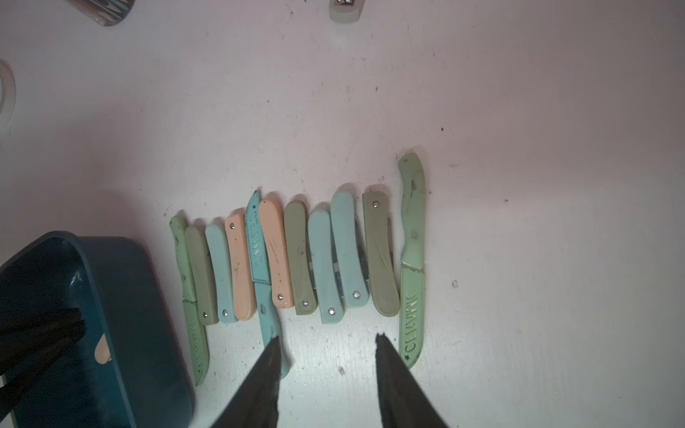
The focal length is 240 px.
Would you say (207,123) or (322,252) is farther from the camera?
(207,123)

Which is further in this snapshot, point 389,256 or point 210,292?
point 210,292

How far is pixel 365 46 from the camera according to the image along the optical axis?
22.7 cm

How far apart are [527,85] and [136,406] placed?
40.8 cm

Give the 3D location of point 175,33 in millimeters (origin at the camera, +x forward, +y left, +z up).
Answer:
(285, 188, 200)

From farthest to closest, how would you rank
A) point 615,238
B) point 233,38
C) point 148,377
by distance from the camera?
1. point 233,38
2. point 148,377
3. point 615,238

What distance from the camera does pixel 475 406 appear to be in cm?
19.5

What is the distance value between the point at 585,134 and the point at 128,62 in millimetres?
479

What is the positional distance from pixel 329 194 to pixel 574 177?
192 millimetres

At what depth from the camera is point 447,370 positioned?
0.659 feet

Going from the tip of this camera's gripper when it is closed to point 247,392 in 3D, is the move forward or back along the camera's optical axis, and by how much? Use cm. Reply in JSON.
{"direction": "back", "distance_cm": 2.8}

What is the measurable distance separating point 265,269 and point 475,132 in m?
0.220

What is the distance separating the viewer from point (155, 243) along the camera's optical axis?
28.1cm

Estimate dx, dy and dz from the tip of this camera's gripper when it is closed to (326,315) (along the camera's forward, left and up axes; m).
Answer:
(0.128, 0.007, -0.037)

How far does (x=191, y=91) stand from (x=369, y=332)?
0.309m

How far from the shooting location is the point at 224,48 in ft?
0.877

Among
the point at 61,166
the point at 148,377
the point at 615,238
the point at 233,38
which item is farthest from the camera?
the point at 61,166

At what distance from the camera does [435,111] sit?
0.682 feet

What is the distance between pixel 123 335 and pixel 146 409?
64 mm

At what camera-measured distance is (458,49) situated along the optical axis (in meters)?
0.206

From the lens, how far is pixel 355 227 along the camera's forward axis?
21.7 centimetres

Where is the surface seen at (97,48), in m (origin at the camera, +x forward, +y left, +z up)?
(0.315, 0.311, 0.204)

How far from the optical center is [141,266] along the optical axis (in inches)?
10.54

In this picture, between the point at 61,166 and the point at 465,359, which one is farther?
the point at 61,166

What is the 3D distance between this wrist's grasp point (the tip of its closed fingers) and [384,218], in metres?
0.130

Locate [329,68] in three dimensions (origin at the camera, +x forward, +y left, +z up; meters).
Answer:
(0.236, 0.004, 0.133)

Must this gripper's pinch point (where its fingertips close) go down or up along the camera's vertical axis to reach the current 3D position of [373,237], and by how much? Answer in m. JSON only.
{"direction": "up", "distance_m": 0.032}
